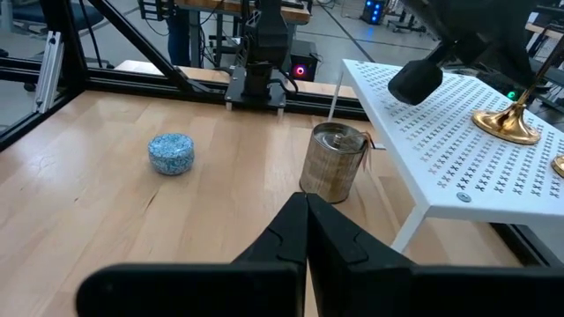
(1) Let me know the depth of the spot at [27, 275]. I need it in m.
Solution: About 0.270 meters
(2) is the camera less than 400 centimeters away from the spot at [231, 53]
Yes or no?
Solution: Yes
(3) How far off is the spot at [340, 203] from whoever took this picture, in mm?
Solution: About 406 millimeters
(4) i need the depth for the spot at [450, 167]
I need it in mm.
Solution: About 234 millimeters
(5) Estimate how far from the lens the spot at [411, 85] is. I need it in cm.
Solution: About 29.6 centimeters
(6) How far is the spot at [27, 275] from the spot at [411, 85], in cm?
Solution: About 42.2 centimeters
